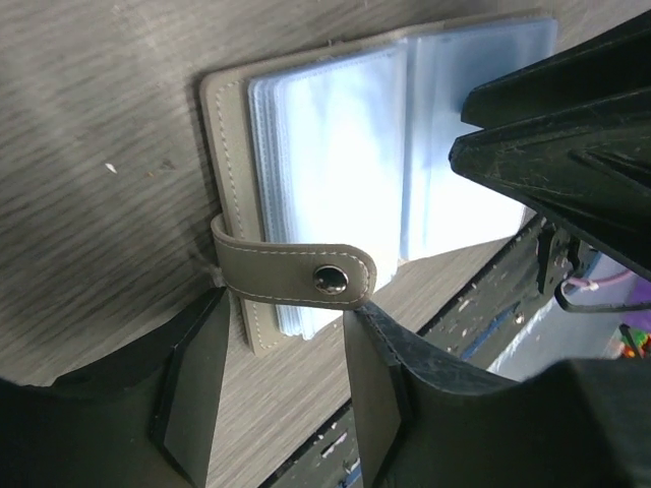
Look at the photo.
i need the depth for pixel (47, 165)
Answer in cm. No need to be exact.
10 cm
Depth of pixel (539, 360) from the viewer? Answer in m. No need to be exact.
0.47 m
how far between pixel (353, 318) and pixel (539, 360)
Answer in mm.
416 mm
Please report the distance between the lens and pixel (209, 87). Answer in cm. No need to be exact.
12 cm
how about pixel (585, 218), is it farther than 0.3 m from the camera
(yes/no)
no
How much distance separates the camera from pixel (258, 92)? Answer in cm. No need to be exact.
12 cm
